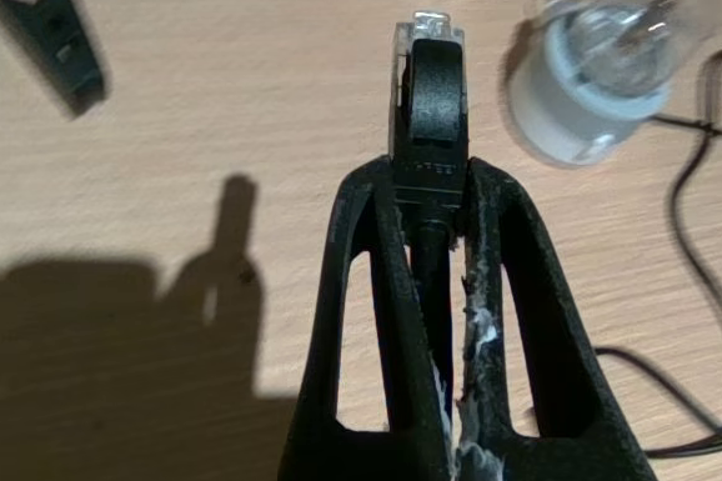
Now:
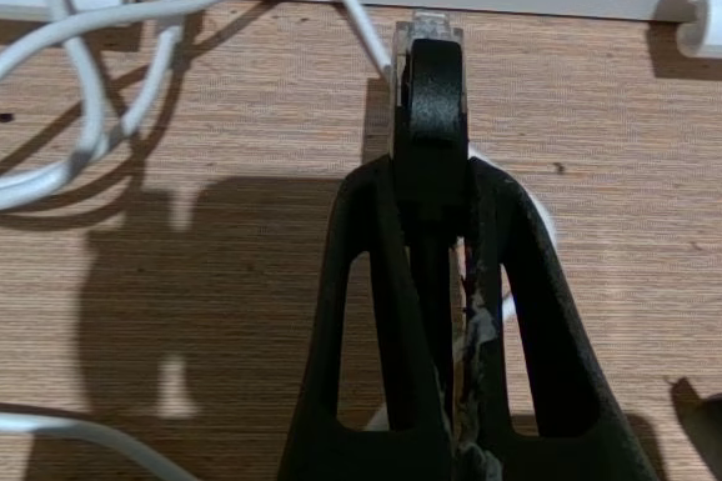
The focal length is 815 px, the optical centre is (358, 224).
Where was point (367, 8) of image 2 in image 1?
out of view
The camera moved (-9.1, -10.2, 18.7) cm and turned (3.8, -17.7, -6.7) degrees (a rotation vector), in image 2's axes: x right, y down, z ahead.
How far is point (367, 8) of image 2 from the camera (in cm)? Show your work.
Same point in image 1: out of view, so can't triangulate
Depth ≈ 18.5 cm
